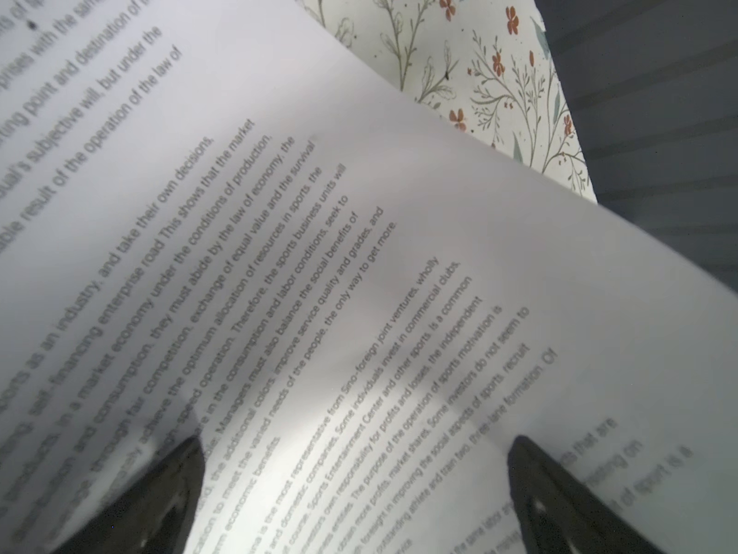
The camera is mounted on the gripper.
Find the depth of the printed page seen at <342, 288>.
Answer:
Looks like 119 mm.
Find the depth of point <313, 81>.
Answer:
Looks like 117 mm.
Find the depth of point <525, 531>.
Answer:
Looks like 88 mm.
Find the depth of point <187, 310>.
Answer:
Looks like 91 mm.
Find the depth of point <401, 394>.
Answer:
Looks like 120 mm.
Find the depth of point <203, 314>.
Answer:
Looks like 94 mm.
